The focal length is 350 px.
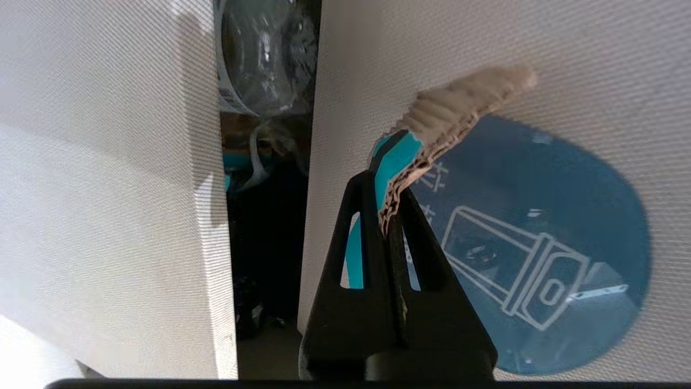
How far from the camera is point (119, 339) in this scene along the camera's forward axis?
0.22 m

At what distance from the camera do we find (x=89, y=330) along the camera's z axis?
23.5cm

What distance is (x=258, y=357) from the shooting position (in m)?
0.29

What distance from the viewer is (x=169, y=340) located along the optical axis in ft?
0.65

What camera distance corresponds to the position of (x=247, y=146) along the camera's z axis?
15.13 inches

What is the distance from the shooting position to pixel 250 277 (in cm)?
30.6

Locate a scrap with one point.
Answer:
[432, 129]
